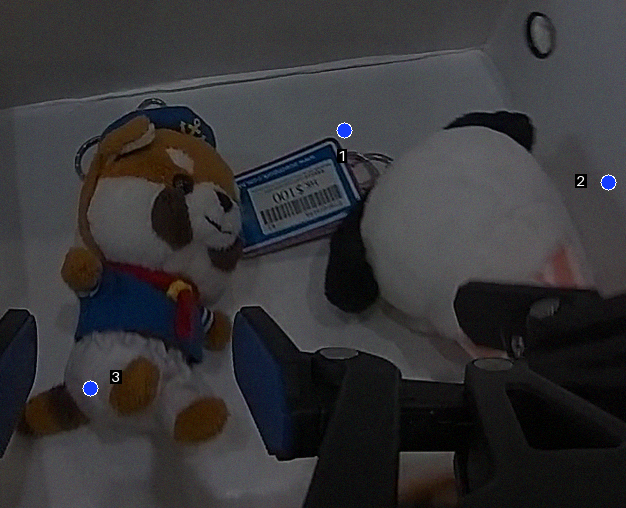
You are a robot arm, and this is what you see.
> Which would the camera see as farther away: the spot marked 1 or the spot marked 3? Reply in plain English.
It's the spot marked 1.
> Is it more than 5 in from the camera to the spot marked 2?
yep
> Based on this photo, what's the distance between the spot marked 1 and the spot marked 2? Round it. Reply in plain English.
Around 5 in.
